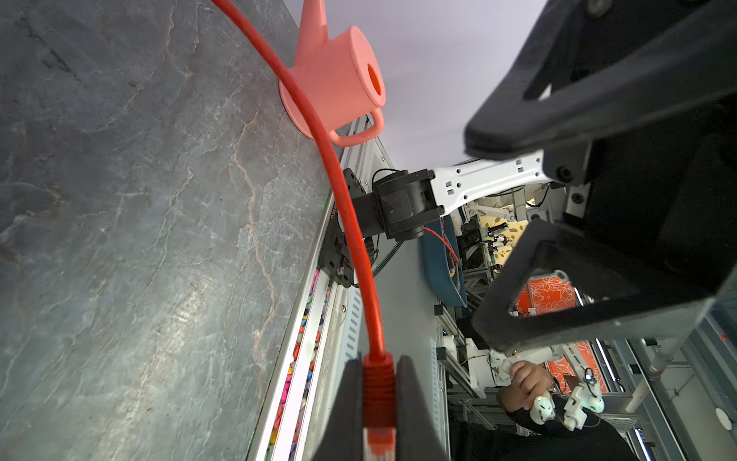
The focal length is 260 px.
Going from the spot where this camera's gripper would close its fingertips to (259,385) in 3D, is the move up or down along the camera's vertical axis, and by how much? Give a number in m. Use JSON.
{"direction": "down", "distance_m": 0.082}

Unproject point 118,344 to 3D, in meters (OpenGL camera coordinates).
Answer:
(-0.155, -0.067, -0.158)

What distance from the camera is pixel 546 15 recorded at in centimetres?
8.6

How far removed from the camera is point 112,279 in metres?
0.16

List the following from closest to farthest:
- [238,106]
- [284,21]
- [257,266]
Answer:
[257,266], [238,106], [284,21]

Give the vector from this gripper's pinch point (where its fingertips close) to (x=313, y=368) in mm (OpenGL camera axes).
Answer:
(-68, -101, -205)

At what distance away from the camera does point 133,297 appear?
6.62 inches

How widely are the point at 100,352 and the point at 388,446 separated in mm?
177

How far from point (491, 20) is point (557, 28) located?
53.2cm

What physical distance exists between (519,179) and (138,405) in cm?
43.0

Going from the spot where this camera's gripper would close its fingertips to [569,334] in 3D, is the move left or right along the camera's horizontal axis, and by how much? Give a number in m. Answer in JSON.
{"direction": "right", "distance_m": 0.069}

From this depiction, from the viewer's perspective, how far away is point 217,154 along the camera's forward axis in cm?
24.6

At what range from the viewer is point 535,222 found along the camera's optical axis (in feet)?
0.46

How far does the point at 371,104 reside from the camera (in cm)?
34.3

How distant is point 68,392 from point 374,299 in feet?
0.58

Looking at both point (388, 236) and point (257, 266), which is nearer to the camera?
point (257, 266)

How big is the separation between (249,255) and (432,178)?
235mm

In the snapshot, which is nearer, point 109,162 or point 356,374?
point 356,374

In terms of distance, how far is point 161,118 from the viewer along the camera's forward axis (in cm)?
20.9

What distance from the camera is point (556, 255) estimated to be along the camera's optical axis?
124 mm

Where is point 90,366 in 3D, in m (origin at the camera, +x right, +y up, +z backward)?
(-0.159, -0.073, -0.146)

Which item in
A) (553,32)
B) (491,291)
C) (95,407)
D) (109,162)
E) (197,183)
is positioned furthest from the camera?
(197,183)

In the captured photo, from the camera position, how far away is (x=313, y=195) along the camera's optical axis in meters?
0.36

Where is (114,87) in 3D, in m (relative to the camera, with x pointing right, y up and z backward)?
(-0.185, 0.093, -0.185)

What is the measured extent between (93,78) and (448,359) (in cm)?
75.5

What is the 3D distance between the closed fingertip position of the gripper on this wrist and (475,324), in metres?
0.04

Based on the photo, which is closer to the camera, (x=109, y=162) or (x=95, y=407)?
(x=95, y=407)
